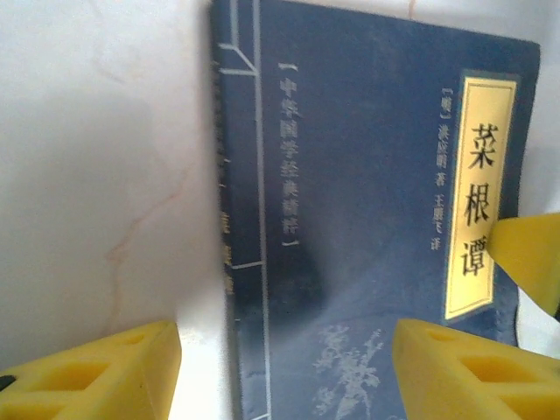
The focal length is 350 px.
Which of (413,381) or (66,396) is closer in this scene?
(66,396)

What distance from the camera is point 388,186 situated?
4.43 inches

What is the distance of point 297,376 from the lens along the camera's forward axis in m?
0.109

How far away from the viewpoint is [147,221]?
85mm

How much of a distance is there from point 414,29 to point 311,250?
76 millimetres

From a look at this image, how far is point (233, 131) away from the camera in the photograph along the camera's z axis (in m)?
0.086

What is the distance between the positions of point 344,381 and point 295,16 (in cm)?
11.5

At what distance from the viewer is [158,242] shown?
3.43 inches

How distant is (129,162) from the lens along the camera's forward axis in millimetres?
81

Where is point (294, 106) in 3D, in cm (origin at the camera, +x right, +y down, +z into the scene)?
(0.4, -2.8, 9.2)

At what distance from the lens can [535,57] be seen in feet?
0.446

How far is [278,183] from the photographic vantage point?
0.094m

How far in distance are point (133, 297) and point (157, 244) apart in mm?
15

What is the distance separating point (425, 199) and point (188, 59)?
0.090m

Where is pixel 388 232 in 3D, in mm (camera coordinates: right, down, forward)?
(37, 8, 116)

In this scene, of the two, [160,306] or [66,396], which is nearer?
[66,396]

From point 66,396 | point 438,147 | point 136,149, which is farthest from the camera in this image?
point 438,147
